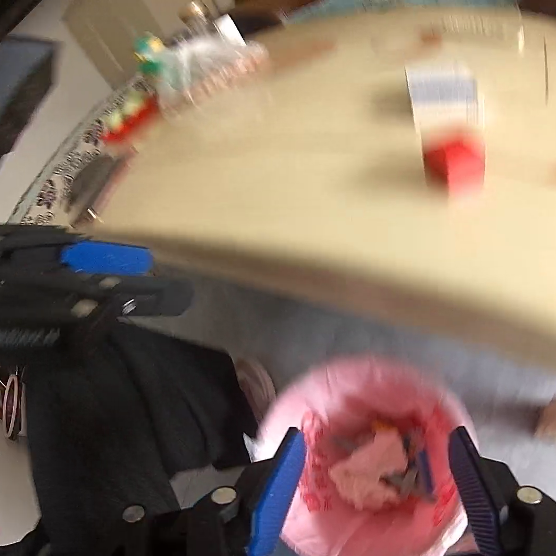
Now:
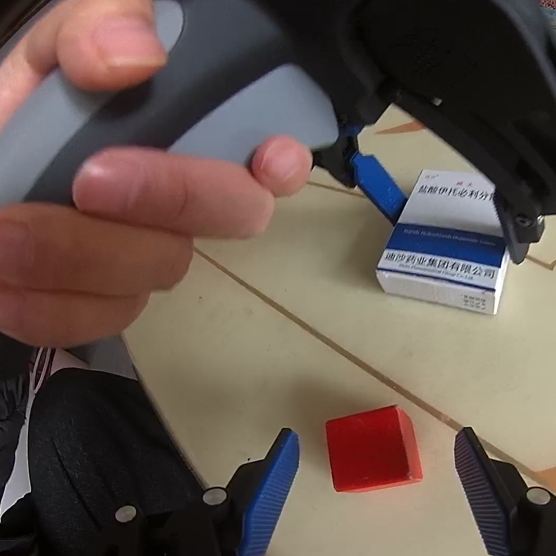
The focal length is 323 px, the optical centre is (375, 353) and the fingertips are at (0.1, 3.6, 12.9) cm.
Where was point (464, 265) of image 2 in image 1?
[459, 94]
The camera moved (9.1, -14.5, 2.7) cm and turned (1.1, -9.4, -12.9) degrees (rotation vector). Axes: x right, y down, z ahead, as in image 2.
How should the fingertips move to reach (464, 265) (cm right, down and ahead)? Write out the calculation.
Same point in image 1: (459, 94)
Lens distortion: too large to triangulate
Depth by eye: about 14.3 cm
Right of the camera: about 4.2 cm
Down from the camera: about -4.1 cm
Offset = (right, down, depth) - fingertips = (4.2, -4.1, 14.3) - (0.1, 3.6, 12.9) = (4.1, -7.7, 1.4) cm
Between the fingers? no
